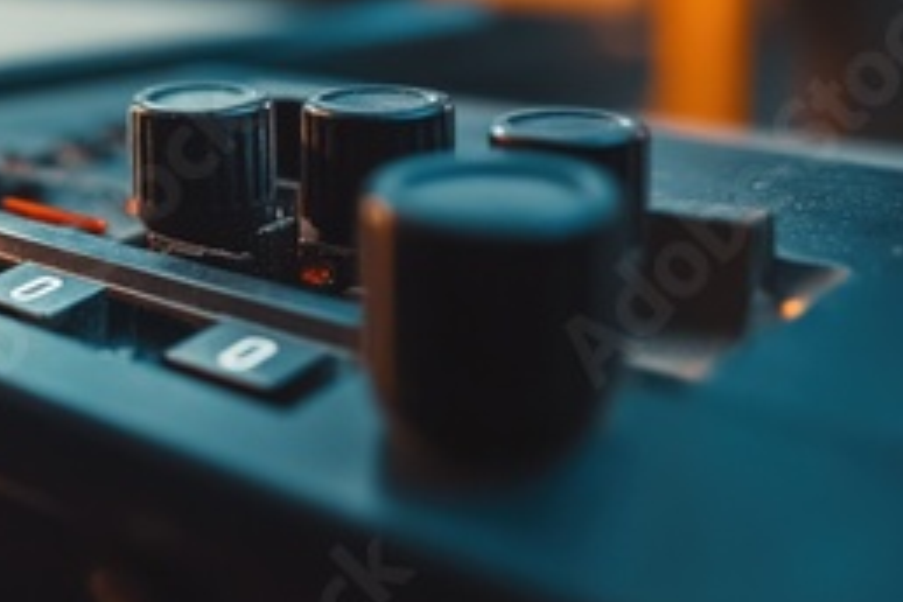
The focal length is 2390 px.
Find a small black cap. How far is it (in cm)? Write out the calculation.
Position in the image: (491, 299)
Opposite edges: (488, 155), (495, 460)
Apparent size = √((495 - 488)² + (460 - 155)²) = 305 px
Real size ≈ 2.3 cm
Depth = focal length · real size / apparent size = 2390 · 2.3 / 305 = 18.0 cm
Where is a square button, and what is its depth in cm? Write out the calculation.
Position in the image: (246, 358)
Opposite edges: (169, 351), (327, 362)
Apparent size = √((327 - 169)² + (362 - 351)²) = 158 px
Real size ≈ 1.3 cm
Depth = focal length · real size / apparent size = 2390 · 1.3 / 158 = 19.7 cm
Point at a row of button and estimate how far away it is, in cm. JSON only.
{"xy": [89, 313], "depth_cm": 21.7}
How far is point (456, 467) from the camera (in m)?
0.179
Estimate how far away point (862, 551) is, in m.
0.167
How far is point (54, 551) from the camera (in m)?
0.195
